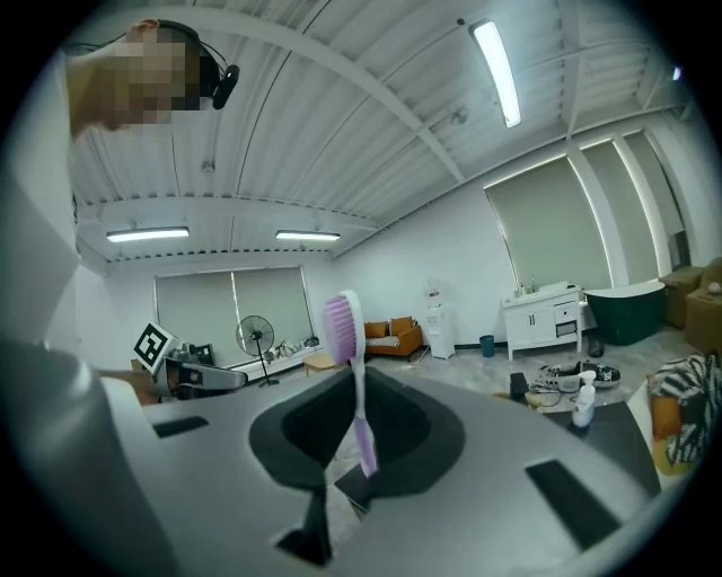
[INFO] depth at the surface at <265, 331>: 2.99 m
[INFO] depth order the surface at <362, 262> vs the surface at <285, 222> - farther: The surface at <362, 262>
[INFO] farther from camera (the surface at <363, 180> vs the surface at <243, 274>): The surface at <243, 274>
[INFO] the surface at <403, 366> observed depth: 2.57 m
